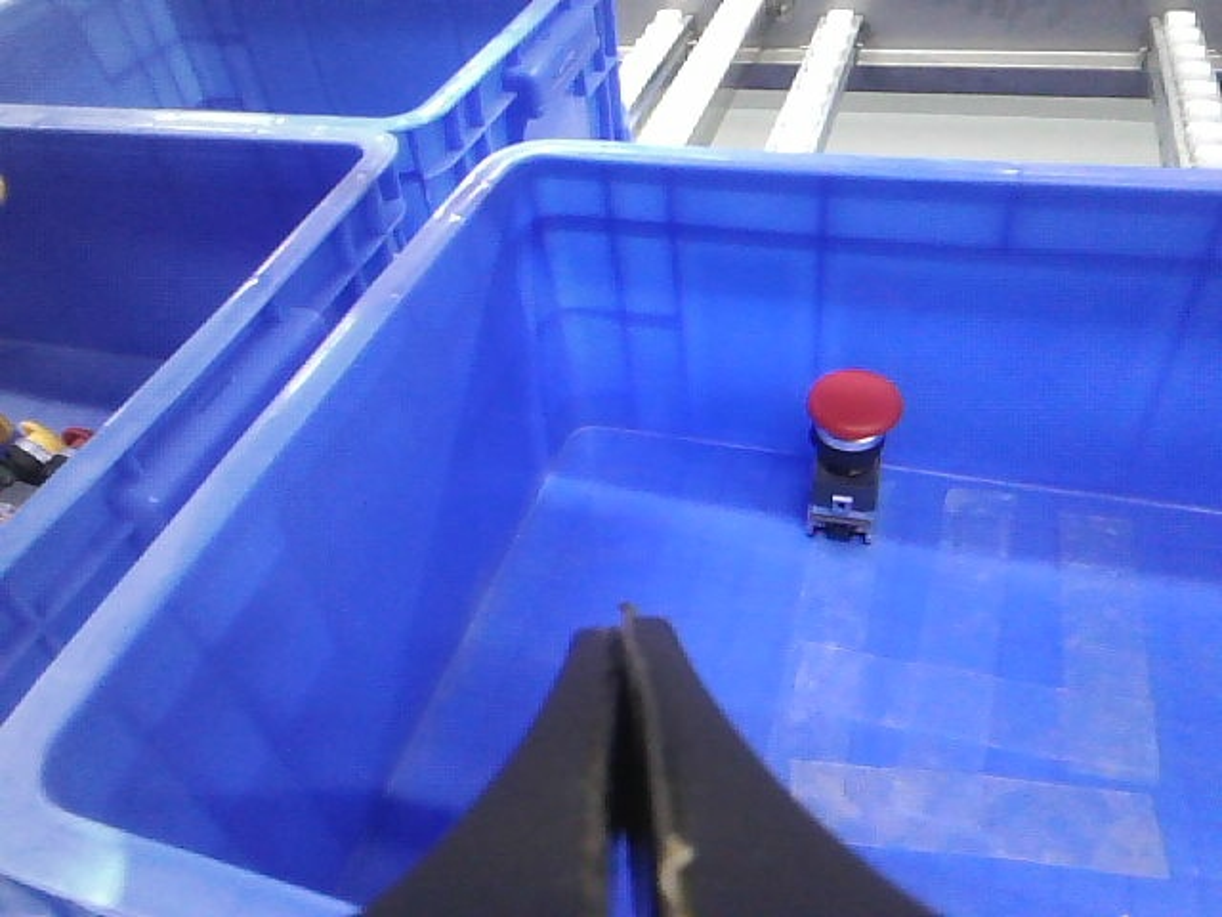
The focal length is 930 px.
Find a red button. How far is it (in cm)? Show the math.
Position in the image: (854, 402)
Edge pixels: (808, 405), (904, 405)
Span in pixels = 904 - 808 = 96 px
Actual span: about 3.6 cm
Depth = focal length * actual span / span in pixels = 930 * 3.6 / 96 = 34.9 cm
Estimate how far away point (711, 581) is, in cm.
40.3
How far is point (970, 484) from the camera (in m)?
0.42
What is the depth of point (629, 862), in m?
0.10
